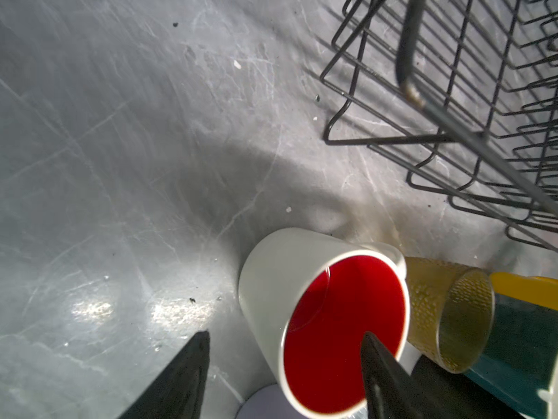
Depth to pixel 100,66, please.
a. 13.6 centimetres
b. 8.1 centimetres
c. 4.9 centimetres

a. 13.6 centimetres

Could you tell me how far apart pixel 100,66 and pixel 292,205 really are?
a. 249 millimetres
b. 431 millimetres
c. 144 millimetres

c. 144 millimetres

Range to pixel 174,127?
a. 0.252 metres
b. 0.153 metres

b. 0.153 metres

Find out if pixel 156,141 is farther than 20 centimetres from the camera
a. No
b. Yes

a. No

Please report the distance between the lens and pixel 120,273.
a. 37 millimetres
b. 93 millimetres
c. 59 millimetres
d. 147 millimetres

d. 147 millimetres

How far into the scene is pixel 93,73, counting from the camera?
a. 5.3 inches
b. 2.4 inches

a. 5.3 inches

